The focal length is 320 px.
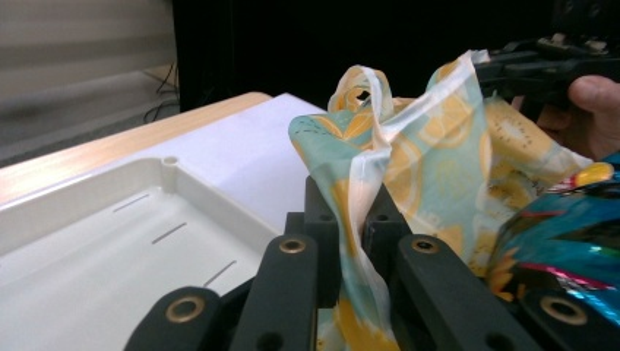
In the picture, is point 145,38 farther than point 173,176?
Yes

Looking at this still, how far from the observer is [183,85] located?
1.346m

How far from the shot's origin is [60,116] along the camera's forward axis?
1504mm

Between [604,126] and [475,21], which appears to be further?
[475,21]

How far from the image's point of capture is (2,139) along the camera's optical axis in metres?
1.304

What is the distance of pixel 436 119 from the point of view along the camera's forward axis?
0.131 meters

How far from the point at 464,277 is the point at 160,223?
28.7 cm

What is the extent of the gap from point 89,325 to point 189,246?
0.088 metres

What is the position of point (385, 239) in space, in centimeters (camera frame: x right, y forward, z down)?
(1.9, 8.0, 1.6)

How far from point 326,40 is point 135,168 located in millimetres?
1153

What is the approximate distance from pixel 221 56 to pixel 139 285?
1.299 meters

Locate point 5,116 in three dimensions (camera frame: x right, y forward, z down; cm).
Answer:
(-135.5, 140.0, -26.3)

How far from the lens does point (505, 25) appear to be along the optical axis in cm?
97.0

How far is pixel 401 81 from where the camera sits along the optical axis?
3.938 feet

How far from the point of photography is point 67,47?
49.42 inches

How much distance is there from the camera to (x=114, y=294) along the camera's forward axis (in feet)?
0.753

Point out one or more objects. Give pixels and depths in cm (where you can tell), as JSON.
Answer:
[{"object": "cloth", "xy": [357, 220], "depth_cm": 8.6}, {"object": "chip packet", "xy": [563, 242]}]

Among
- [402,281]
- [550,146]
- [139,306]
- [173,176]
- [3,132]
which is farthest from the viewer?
[3,132]
